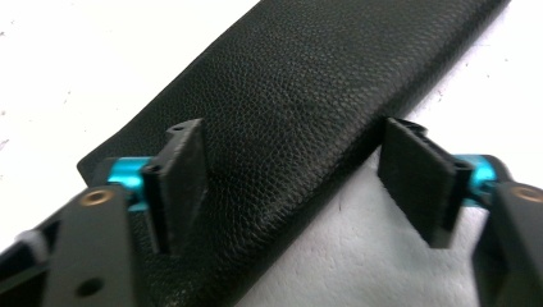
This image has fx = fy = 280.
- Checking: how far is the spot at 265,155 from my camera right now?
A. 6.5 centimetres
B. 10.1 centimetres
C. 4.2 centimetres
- B
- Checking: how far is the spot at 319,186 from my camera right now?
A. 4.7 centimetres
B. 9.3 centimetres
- B
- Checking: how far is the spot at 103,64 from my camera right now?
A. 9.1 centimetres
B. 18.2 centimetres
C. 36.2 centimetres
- B
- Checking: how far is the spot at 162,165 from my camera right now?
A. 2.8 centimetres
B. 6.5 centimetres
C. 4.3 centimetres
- B
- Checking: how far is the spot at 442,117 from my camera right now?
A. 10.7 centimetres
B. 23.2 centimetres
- A
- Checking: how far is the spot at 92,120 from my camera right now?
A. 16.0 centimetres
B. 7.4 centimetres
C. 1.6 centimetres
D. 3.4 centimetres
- A
